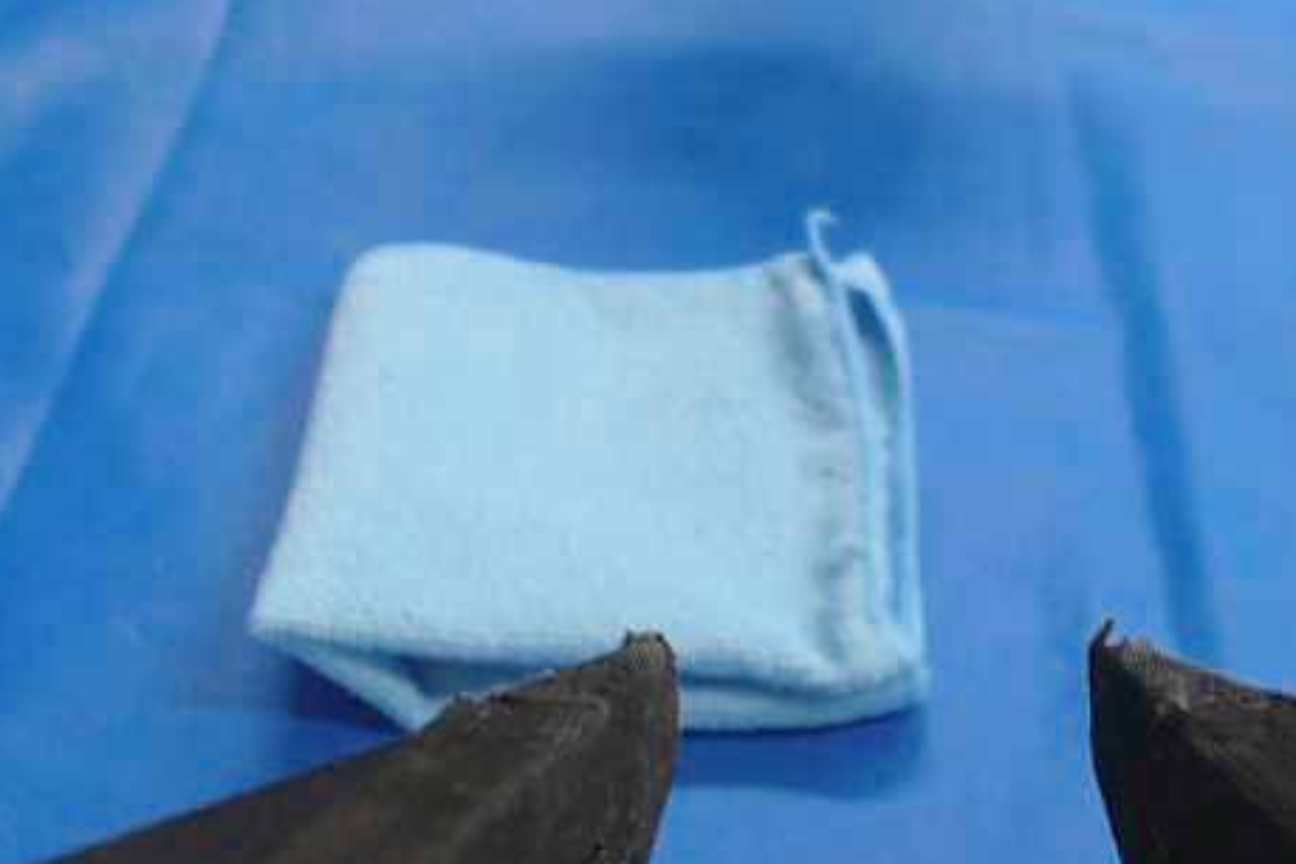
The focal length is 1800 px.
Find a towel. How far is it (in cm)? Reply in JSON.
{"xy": [557, 461], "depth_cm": 41.9}
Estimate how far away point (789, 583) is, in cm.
39.9
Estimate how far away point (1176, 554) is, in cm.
43.5
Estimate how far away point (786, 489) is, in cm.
42.5
